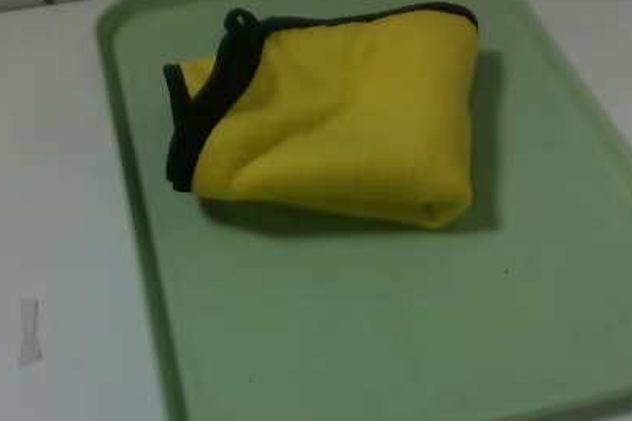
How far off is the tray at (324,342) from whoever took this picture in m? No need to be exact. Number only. 0.46
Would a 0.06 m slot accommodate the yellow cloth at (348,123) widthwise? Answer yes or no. No
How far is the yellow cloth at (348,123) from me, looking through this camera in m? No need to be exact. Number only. 0.50
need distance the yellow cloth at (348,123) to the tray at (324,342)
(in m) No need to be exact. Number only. 0.12
